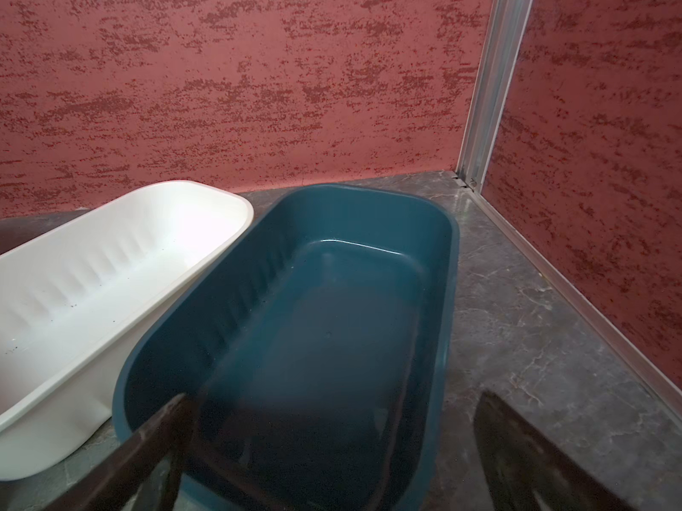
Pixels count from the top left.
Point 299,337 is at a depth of 9 inches.
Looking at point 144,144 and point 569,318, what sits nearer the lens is point 569,318.
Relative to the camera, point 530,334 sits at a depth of 9 inches.
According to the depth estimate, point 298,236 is 12 inches from the camera.
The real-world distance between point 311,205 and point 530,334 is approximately 9 inches.
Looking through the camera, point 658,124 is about 10 inches away.
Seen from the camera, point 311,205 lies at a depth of 12 inches.
